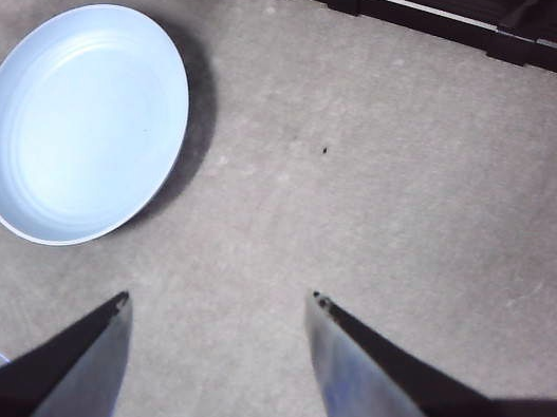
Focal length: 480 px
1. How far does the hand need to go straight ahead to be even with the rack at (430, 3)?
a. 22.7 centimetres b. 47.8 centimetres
a. 22.7 centimetres
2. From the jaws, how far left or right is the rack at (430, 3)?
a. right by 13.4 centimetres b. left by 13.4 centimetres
a. right by 13.4 centimetres
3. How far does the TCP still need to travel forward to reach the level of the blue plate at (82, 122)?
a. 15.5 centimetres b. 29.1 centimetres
b. 29.1 centimetres
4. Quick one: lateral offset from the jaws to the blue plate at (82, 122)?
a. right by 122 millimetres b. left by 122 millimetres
b. left by 122 millimetres
